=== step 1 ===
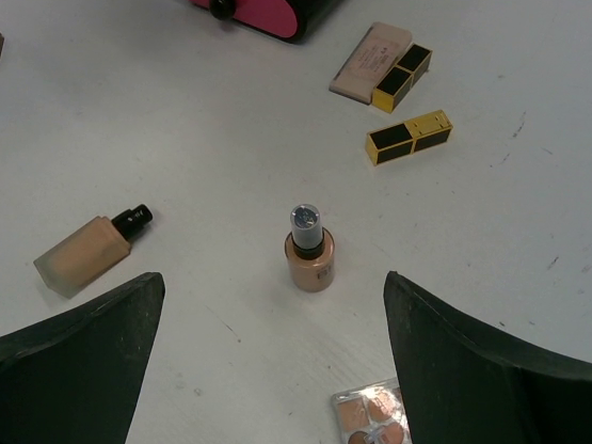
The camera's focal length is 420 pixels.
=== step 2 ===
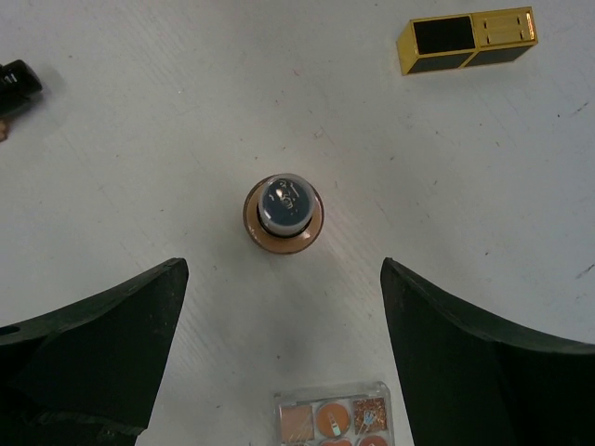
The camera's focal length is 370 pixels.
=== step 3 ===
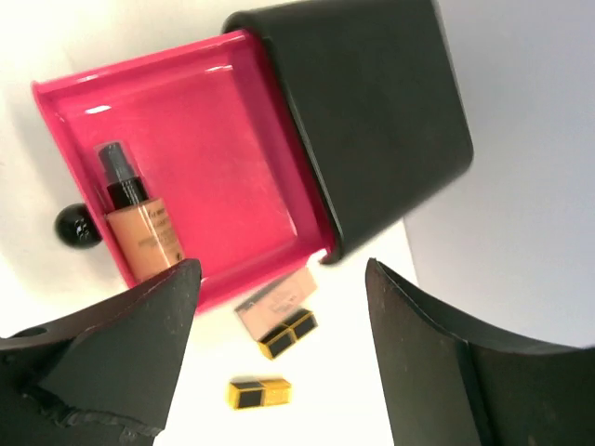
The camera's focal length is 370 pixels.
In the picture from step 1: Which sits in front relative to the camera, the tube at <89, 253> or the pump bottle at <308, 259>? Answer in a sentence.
The nearer one is the pump bottle.
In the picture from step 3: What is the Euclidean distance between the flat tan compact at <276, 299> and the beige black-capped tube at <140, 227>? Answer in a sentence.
I get 9.2 inches.
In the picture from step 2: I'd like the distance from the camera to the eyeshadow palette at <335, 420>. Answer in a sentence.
I'd say 8.1 inches.
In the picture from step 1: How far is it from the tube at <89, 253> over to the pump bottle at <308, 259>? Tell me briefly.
Roughly 7.2 inches.
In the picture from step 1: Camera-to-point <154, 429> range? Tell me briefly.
11.7 inches, roughly.
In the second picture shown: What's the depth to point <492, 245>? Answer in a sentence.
The camera is 8.7 inches from point <492, 245>.
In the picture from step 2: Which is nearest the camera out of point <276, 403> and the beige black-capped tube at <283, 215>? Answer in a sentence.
The beige black-capped tube at <283, 215> is in front.
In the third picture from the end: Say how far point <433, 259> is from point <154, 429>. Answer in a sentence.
The distance is about 9.9 inches.
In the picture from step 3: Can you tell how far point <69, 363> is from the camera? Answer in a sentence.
Point <69, 363> sits about 2.6 inches away.
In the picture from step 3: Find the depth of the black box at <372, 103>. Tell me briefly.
Approximately 11.1 inches.
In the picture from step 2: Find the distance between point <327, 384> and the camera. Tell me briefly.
Around 8.3 inches.
